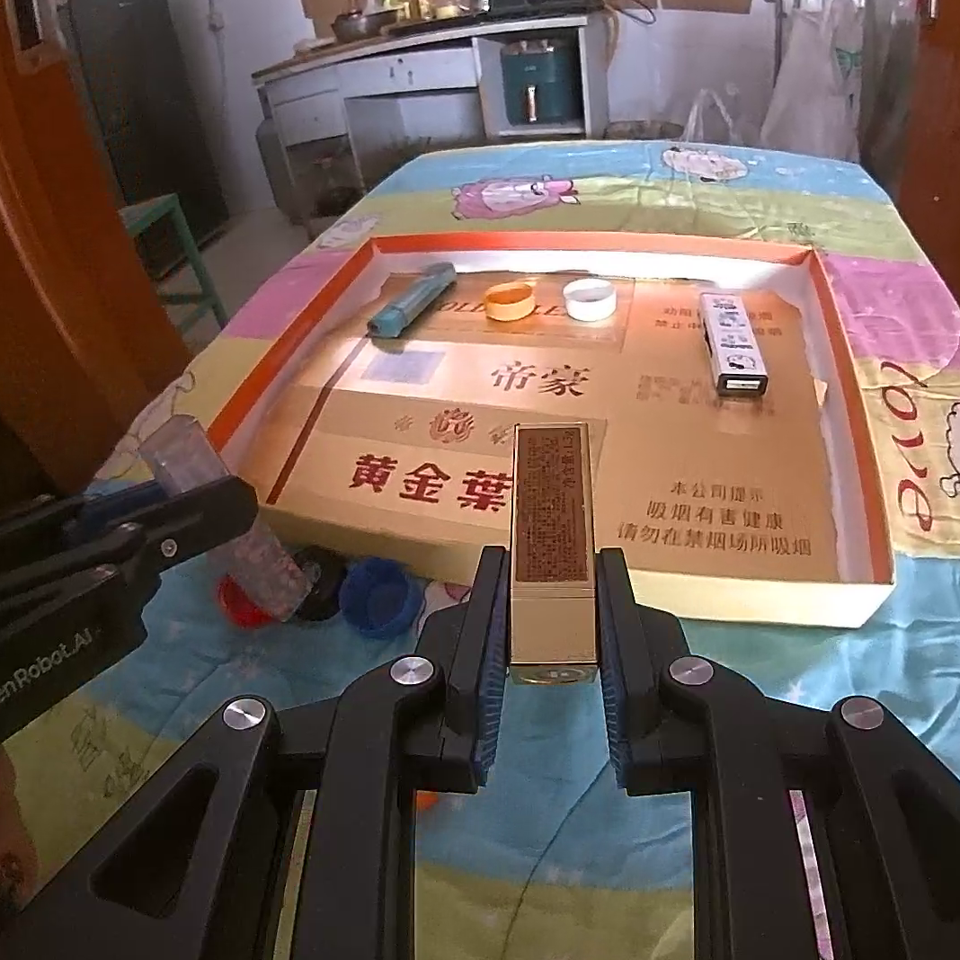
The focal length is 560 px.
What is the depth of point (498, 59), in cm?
146.9
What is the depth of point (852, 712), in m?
0.062
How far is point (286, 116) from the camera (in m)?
1.622
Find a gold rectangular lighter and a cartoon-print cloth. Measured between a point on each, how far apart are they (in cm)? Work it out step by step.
Gold rectangular lighter: at (555, 573), depth ≈ 10.9 cm
Cartoon-print cloth: at (559, 873), depth ≈ 12.6 cm
Offset in the image plane ≈ 10.6 cm
Depth offset = 12.6 - 10.9 = 1.7 cm
Total distance = √(offset in the image plane² + depth offset²) = √(10.6² + 1.7²) = 10.7 cm
